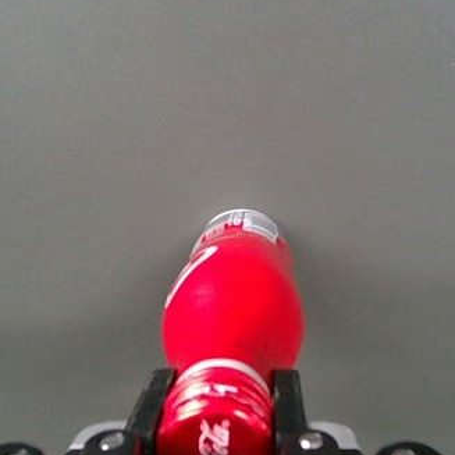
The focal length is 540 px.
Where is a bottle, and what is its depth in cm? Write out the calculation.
Pixel: (234, 315)
Endpoints: (166, 354), (294, 361)
Size in the image = sqrt((294 - 166)**2 + (361 - 354)**2) = 128 px
Physical size ~ 4.0 cm
Depth = focal length * physical size / size in the image = 540 * 4.0 / 128 = 16.9 cm
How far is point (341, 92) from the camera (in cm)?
28.6
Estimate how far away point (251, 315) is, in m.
0.163
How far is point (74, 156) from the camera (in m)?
0.290
